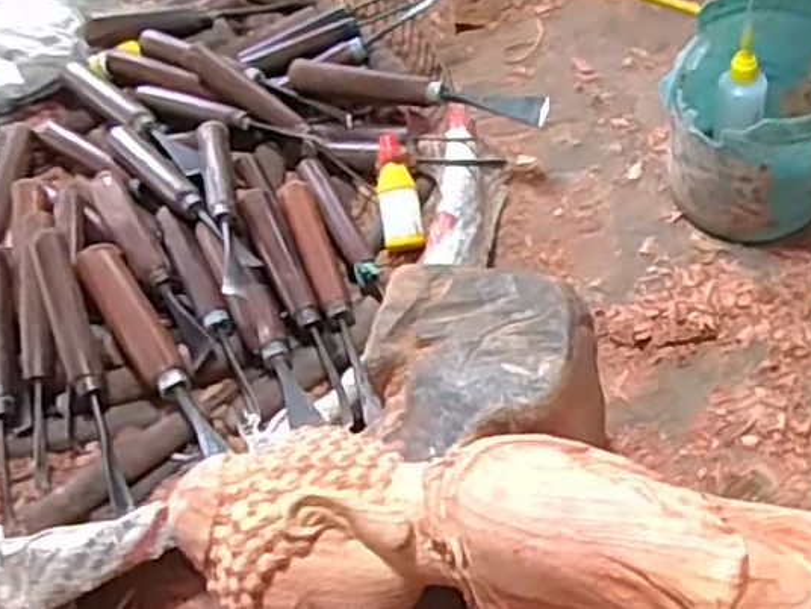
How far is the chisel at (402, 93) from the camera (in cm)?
60.1
